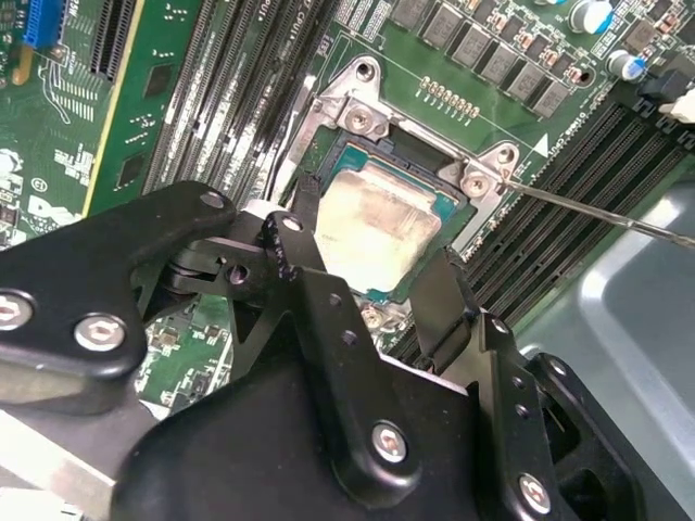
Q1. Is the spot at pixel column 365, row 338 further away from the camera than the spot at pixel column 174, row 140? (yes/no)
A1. no

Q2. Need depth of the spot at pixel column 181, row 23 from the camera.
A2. 11.3 cm

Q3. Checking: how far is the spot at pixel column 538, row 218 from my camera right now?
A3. 16.1 cm

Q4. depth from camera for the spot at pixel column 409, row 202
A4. 14.9 cm

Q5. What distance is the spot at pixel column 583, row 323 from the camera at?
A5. 17.0 cm

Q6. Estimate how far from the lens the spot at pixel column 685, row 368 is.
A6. 13.3 cm

